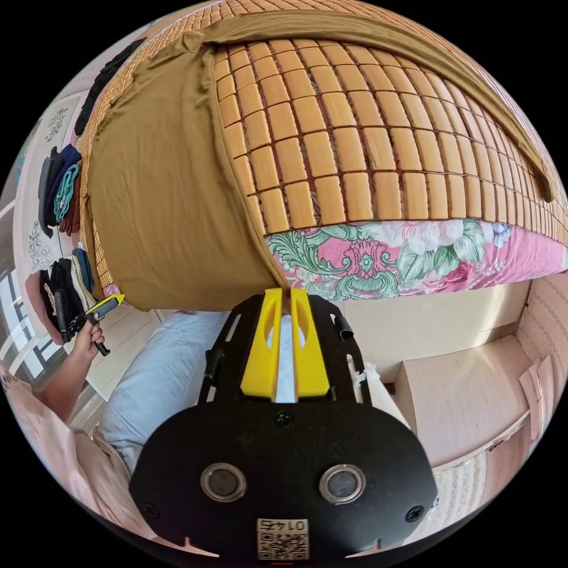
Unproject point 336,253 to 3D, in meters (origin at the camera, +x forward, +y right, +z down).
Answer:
(0.168, 0.054, -0.038)

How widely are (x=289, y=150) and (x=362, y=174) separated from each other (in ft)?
0.238

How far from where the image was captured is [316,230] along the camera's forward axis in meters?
0.161

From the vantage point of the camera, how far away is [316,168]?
12.8 centimetres

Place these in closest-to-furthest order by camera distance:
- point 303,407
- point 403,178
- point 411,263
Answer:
point 303,407, point 403,178, point 411,263

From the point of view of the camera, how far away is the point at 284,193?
0.487 feet

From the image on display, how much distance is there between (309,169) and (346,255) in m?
0.094

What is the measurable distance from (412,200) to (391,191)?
2.3 centimetres

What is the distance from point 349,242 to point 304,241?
4.7cm

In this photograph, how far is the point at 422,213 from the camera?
0.380 feet

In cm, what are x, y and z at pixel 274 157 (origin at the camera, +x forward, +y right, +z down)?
(13.1, -1.1, -12.8)

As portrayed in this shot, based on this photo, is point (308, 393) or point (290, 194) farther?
point (290, 194)

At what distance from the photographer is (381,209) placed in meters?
0.130

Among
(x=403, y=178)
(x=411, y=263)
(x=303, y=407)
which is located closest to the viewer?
(x=303, y=407)

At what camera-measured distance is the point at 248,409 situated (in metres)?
0.046

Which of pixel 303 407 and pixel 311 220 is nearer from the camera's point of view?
pixel 303 407

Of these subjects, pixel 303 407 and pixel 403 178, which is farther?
pixel 403 178

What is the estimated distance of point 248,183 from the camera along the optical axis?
0.149 metres

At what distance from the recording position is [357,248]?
15.9 cm

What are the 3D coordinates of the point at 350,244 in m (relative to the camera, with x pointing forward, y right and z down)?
(0.159, 0.067, -0.046)

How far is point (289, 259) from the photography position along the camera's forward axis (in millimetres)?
184

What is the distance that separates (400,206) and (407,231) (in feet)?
0.090

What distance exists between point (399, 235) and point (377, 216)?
0.104ft
